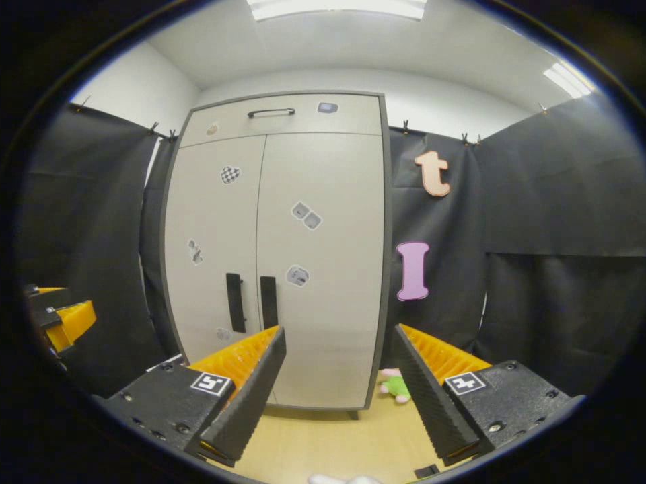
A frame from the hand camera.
Q1. When you look at this picture and think about how far things are from the camera, which would you say is nearer, the surface at (498, 290) or the shoe cabinet located at (281, 255)?
A1. the shoe cabinet located at (281, 255)

Q2. distance camera the surface at (358, 322)
In centimetres, please. Roughly is fine. Say it as you would aloud.
A2. forty-one centimetres

Q3. Range to the surface at (323, 214) in centimetres? Roughly is fine. Say it as you would aloud.
A3. forty-one centimetres

